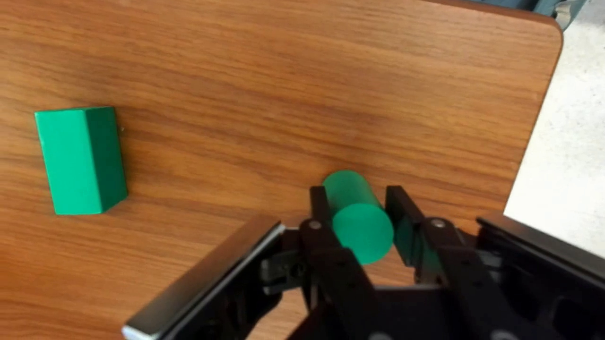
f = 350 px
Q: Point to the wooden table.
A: (212,94)
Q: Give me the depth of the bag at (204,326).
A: I don't see the bag anywhere in the frame.
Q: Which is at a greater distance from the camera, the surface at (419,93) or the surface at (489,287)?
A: the surface at (419,93)
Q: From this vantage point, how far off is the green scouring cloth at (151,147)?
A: I can't tell, because I don't see any green scouring cloth.
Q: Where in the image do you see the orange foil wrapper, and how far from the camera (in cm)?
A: I can't spot any orange foil wrapper.
